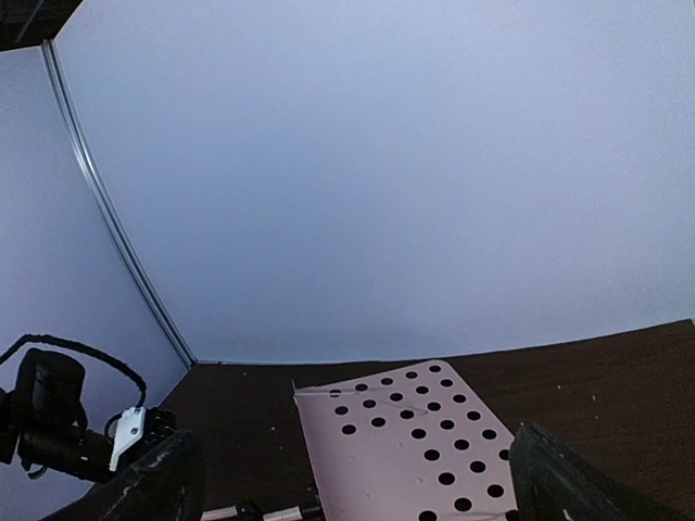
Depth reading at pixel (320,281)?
65.1 cm.

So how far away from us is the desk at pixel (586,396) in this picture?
42.8 cm.

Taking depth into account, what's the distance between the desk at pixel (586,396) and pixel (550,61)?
46.1 cm.

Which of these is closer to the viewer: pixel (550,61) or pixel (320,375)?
Pixel (550,61).

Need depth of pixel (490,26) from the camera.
38.7 cm.

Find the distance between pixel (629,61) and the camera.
34.0 cm.

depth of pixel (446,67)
43.1 cm.

